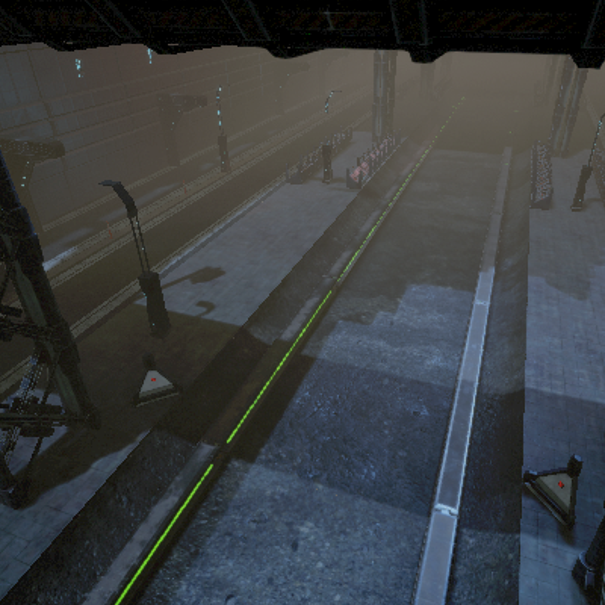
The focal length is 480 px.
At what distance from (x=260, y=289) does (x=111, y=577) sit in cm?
1167

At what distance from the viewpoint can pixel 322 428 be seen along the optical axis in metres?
15.3

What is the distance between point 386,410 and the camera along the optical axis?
1580 centimetres

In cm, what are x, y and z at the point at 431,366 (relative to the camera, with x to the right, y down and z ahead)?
(477, 233, 1749)

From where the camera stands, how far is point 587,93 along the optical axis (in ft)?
183

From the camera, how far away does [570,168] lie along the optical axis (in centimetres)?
3237

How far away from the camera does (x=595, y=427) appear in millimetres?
13324

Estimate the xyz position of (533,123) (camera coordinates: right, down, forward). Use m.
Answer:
(21.75, -16.88, 43.69)

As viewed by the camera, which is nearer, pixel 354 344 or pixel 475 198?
pixel 354 344

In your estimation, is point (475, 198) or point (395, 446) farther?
point (475, 198)

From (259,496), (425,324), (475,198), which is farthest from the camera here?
(475,198)

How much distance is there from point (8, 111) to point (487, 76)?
6507cm

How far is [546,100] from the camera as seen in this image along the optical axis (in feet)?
163

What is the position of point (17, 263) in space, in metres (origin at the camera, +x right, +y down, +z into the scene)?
(-6.55, -0.91, 11.65)

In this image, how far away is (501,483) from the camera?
12748 mm

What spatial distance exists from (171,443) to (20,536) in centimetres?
408

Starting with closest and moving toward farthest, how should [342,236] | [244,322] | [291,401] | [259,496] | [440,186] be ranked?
[259,496], [291,401], [244,322], [342,236], [440,186]

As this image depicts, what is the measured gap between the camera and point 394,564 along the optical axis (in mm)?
11630

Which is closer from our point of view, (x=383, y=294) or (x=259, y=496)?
(x=259, y=496)

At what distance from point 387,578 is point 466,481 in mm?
3555

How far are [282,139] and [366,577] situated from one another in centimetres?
3578

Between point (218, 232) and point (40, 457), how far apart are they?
1448 cm

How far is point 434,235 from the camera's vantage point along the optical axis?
2672cm
